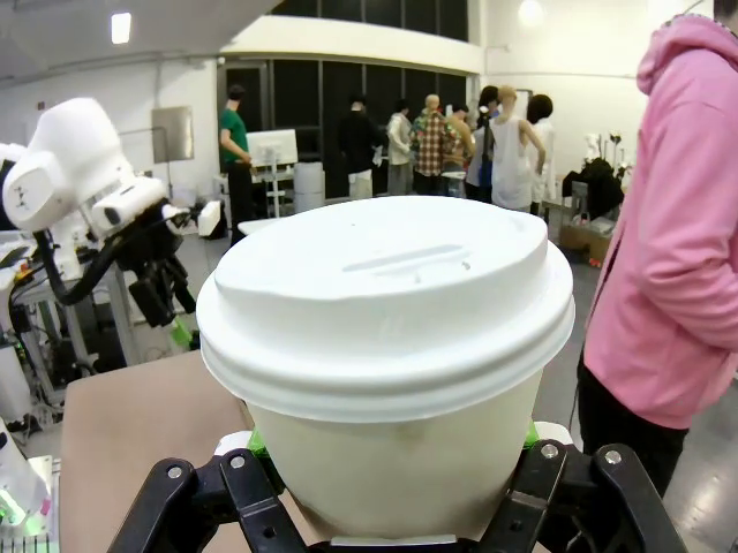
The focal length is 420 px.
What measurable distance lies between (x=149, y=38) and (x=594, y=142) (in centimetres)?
552.6

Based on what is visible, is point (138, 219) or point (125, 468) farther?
point (125, 468)

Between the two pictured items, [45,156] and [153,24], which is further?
[153,24]

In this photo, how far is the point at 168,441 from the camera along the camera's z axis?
0.630m

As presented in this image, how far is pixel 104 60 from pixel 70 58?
703 mm

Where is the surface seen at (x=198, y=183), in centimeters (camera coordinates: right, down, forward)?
(-258.2, -154.3, 589.5)

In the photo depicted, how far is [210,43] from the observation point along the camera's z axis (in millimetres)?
4727

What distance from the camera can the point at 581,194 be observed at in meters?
3.926

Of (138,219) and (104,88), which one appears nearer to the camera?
(138,219)

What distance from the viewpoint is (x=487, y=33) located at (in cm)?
663.0

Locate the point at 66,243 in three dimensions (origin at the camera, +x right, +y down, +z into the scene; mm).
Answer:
(-1504, -207, 1696)

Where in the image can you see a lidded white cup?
[386, 346]

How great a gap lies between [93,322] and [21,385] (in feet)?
2.215

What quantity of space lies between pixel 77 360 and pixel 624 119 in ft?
22.516

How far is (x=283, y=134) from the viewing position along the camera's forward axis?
4.842 meters

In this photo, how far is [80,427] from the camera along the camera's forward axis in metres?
0.628

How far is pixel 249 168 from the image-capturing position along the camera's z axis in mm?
4211

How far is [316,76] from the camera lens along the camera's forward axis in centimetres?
608.0
